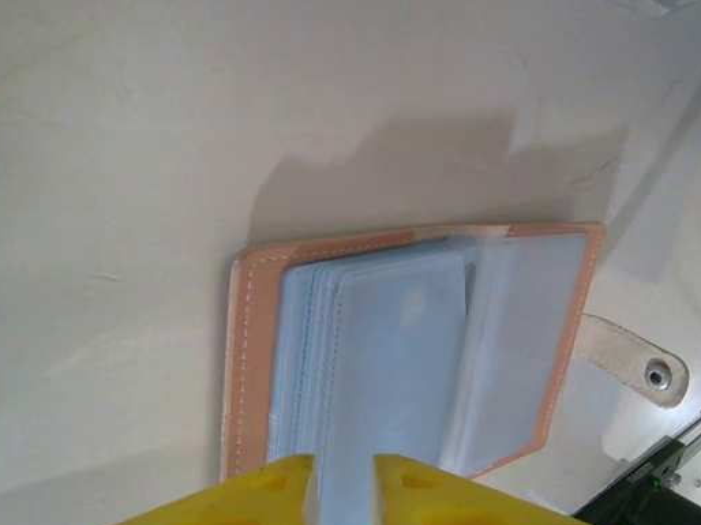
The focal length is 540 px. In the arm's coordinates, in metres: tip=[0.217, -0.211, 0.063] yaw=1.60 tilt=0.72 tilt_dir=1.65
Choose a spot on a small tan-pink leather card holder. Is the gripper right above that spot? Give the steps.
Small tan-pink leather card holder: pixel (255, 364)
Going straight down, the gripper lands at: (214, 373)
Gap right in the image ≈ 0.009 m
Gap up in the image ≈ 0.001 m
Image right, in the arm's axes = (cos(yaw), sin(yaw)) = (cos(1.60), sin(1.60)) = (-0.029, 1.000)
Image up, in the arm's axes = (-sin(yaw), cos(yaw)) = (-1.000, -0.029)
Move = gap right × image right + gap up × image up = 0.009 × (-0.029, 1.000) + 0.001 × (-1.000, -0.029) = (-0.001, 0.009) m
New position = tip + move = (0.217, -0.211) + (-0.001, 0.009) = (0.216, -0.202) m
Length of the move = √((-0.001)² + 0.009²) = 0.009 m
Lined up (within 0.02 m)? 0.009 < 0.02, so yes
